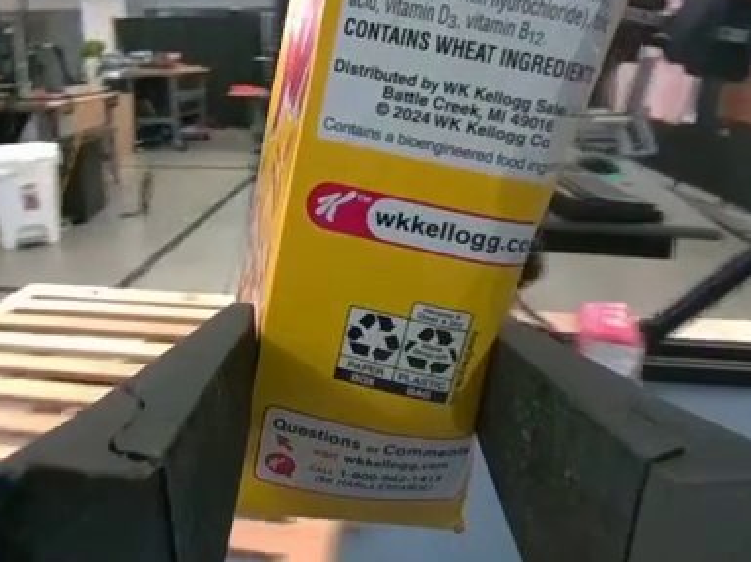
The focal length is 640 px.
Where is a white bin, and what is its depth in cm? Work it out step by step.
Position in the image: (18, 166)
Opposite edges: (18, 144), (18, 244)
Apparent span = 244 - 144 = 100 px
True span: about 60.3 cm
Depth = focal length * true span / apparent span = 640 * 60.3 / 100 = 385.9 cm
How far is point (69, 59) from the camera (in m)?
5.258
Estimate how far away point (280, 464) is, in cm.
10.0
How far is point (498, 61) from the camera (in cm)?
7.9
